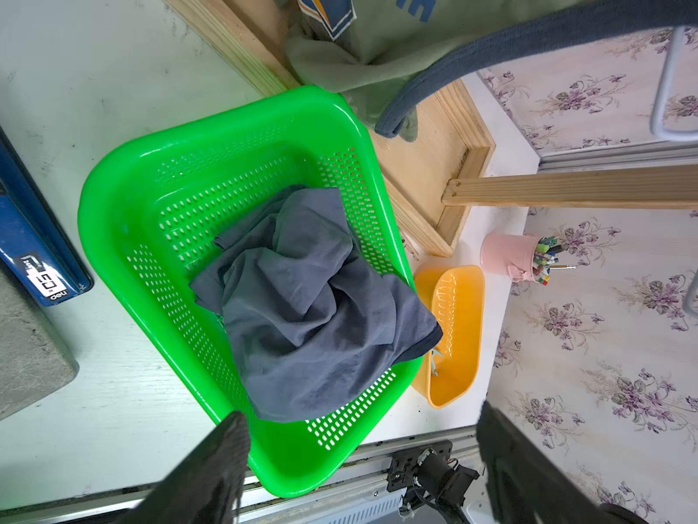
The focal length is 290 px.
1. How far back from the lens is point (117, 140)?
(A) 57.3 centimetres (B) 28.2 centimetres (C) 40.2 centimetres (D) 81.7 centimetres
(B) 28.2 centimetres
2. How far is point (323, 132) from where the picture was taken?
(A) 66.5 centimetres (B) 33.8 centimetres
(B) 33.8 centimetres
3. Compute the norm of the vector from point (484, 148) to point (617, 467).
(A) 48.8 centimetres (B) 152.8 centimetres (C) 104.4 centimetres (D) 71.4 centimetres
(D) 71.4 centimetres
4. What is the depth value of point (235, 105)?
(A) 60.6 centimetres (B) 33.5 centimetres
(B) 33.5 centimetres
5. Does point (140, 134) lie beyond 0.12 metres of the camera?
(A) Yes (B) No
(A) Yes
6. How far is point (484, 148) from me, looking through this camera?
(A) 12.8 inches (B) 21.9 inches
(B) 21.9 inches
